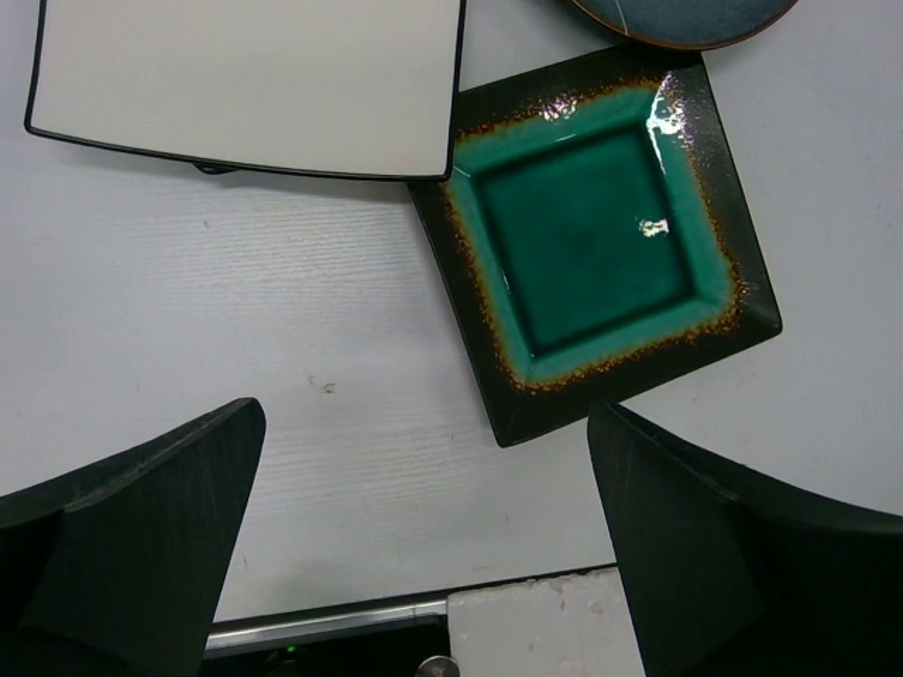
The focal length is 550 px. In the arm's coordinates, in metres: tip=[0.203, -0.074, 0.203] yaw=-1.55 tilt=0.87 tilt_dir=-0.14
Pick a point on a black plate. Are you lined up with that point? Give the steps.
Black plate: at (591, 241)
Going straight down, the gripper lands at: (377, 365)
Error right in the image: about 0.133 m
Error up in the image: about 0.078 m
Image right, in the arm's axes = (cos(yaw), sin(yaw)) = (cos(-1.55), sin(-1.55)) = (0.021, -1.000)
Image up, in the arm's axes = (-sin(yaw), cos(yaw)) = (1.000, 0.021)
Move = error right * image right + error up * image up = 0.133 * (0.021, -1.000) + 0.078 * (1.000, 0.021) = (0.081, -0.131) m
Target = tip + move = (0.203, -0.074) + (0.081, -0.131) = (0.284, -0.205) m
Distance to move = sqrt(0.081^2 + (-0.131)^2) = 0.154 m
Lined up (within 0.02 m)? 0.154 >= 0.02, so no
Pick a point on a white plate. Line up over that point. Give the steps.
White plate: at (240, 78)
Going straight down, the gripper lands at: (377, 365)
Error right in the image: about -0.074 m
Error up in the image: about 0.153 m
Image right, in the arm's axes = (cos(yaw), sin(yaw)) = (cos(-1.55), sin(-1.55)) = (0.021, -1.000)
Image up, in the arm's axes = (-sin(yaw), cos(yaw)) = (1.000, 0.021)
Move = error right * image right + error up * image up = -0.074 * (0.021, -1.000) + 0.153 * (1.000, 0.021) = (0.151, 0.077) m
Target = tip + move = (0.203, -0.074) + (0.151, 0.077) = (0.354, 0.003) m
Distance to move = sqrt(0.151^2 + 0.077^2) = 0.169 m
Already lined up (within 0.02 m)? 0.169 >= 0.02, so no
